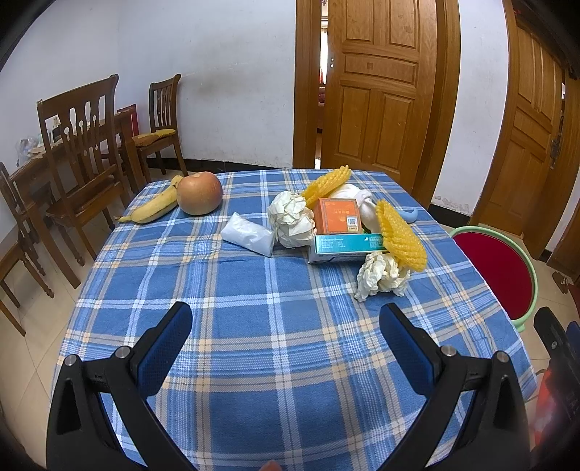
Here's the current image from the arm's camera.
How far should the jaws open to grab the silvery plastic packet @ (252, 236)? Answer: 32 mm.
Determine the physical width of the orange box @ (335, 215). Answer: 50 mm.
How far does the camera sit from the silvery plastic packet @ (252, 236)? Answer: 258 mm.
